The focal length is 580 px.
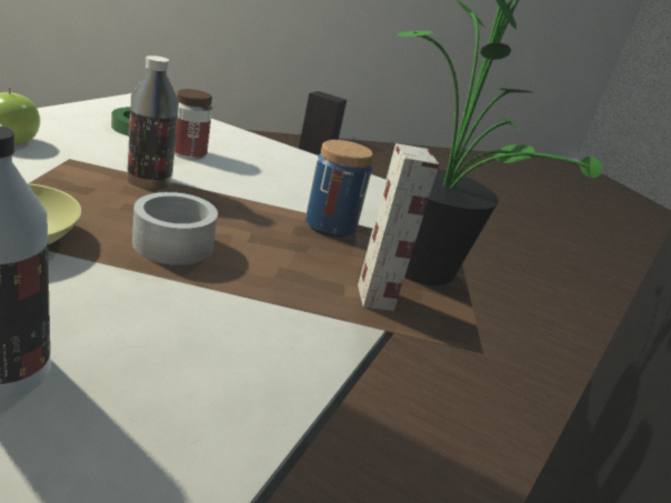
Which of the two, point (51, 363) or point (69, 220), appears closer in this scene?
point (51, 363)

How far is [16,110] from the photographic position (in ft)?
2.678

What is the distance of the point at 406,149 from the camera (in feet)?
1.987

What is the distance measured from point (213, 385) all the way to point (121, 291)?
166 millimetres

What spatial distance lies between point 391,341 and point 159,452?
163.1 cm

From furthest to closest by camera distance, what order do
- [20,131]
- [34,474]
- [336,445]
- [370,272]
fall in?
[336,445] > [20,131] > [370,272] > [34,474]

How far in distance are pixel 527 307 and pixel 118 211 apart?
2.039 m

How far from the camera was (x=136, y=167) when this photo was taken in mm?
803

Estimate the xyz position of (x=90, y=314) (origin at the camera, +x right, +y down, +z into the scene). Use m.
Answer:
(-0.236, 0.061, 0.542)

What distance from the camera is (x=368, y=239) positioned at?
823 mm

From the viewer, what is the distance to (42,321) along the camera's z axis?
43.0 centimetres

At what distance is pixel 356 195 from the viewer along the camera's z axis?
779 millimetres

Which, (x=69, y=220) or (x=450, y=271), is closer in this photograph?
(x=69, y=220)

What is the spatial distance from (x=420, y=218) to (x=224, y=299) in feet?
0.740

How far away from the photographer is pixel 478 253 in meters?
2.819

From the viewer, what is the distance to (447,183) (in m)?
0.722

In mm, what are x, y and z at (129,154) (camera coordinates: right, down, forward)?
(-294, -138, 806)
